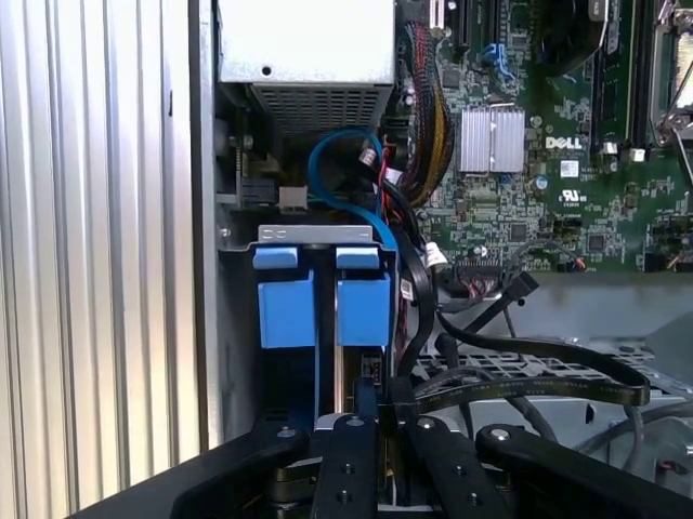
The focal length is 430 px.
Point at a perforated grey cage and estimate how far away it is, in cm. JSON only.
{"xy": [314, 58], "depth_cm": 15.0}
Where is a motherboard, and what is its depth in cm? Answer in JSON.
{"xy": [596, 188], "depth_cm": 30.3}
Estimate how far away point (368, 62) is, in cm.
15.1
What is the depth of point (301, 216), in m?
0.228
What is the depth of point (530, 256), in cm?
30.6
